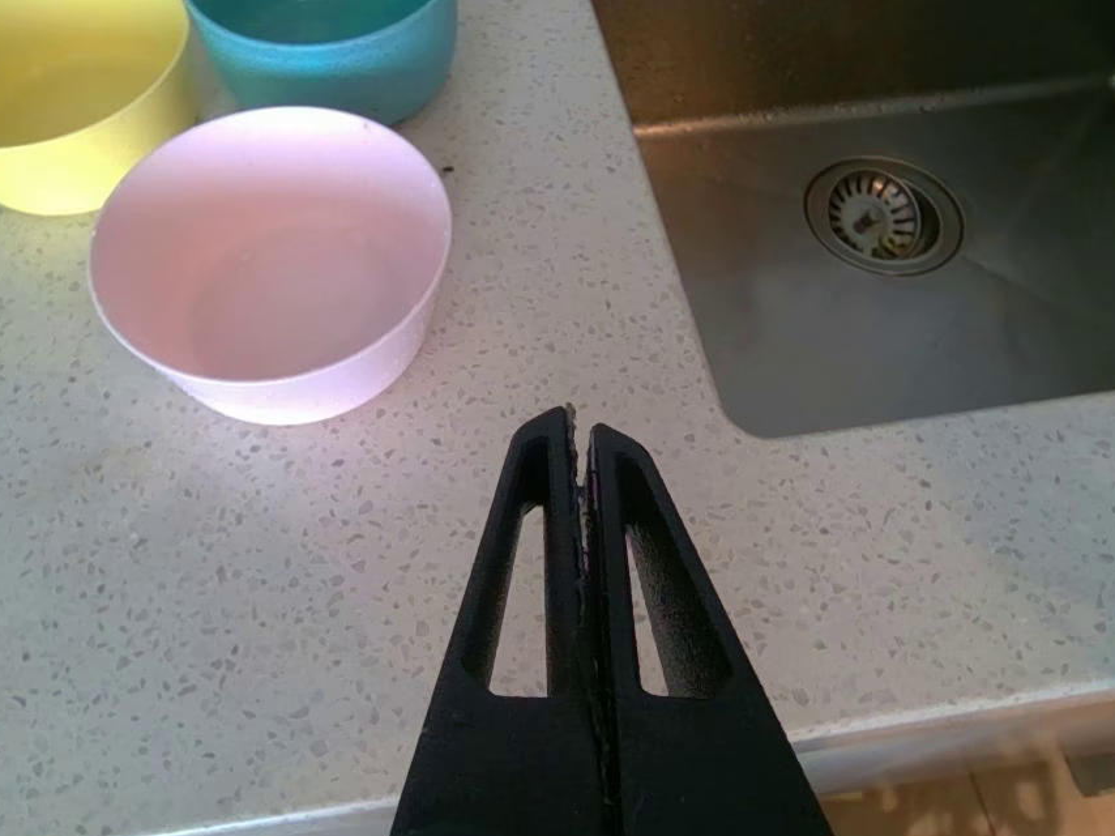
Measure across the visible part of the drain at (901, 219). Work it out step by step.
Real span ≈ 11.9 cm
Edge pixels: (805, 200), (962, 232)
Span in the image = √((962 - 805)² + (232 - 200)²) = 160 px
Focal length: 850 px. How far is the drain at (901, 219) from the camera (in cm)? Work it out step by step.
Depth = focal length · real span / span in the image = 850 · 11.9 / 160 = 63.2 cm
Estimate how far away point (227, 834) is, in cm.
24.6
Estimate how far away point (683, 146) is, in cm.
68.5
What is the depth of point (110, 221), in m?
0.279
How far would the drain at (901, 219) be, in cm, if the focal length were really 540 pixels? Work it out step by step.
Depth = focal length · real span / span in the image = 540 · 11.9 / 160 = 40.2 cm
